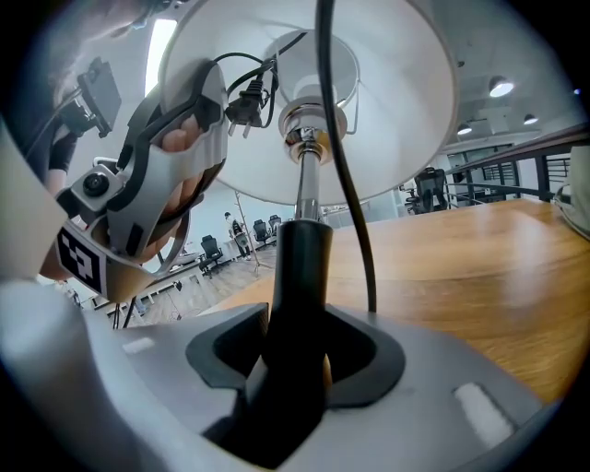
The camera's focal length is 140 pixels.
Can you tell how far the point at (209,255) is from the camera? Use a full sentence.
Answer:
The estimated depth of the point at (209,255) from the camera is 13.0 ft.
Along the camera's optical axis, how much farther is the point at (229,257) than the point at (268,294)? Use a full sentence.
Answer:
The difference in camera distance, the point at (229,257) minus the point at (268,294), is 13.2 ft.
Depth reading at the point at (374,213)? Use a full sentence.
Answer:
The point at (374,213) has a depth from the camera of 11.2 ft.
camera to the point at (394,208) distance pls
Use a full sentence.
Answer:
From the lens, the point at (394,208) is about 10.8 ft away.
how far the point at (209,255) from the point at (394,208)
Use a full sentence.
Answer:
Measured in 3D, the distance from the point at (209,255) to the point at (394,208) is 18.4 ft.
